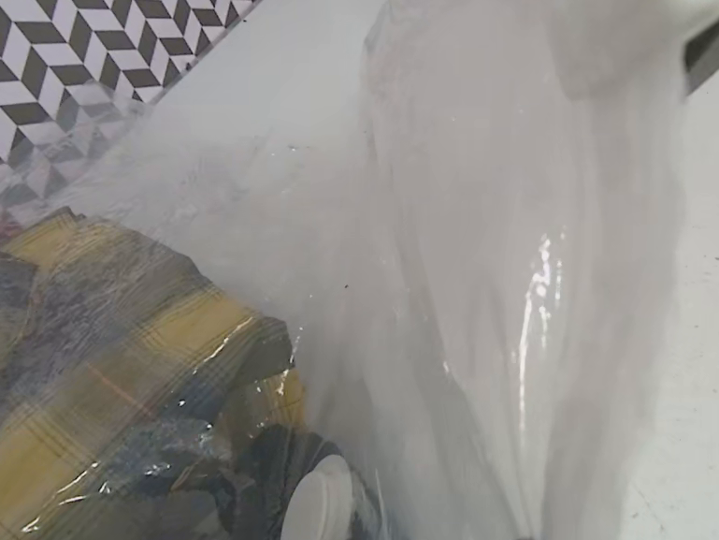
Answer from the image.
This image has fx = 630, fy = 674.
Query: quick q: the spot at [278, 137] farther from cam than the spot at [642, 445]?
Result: yes
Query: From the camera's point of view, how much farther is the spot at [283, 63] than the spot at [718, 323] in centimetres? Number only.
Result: 28.5
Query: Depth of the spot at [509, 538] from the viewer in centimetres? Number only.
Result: 28.7
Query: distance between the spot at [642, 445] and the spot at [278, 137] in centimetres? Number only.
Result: 36.7
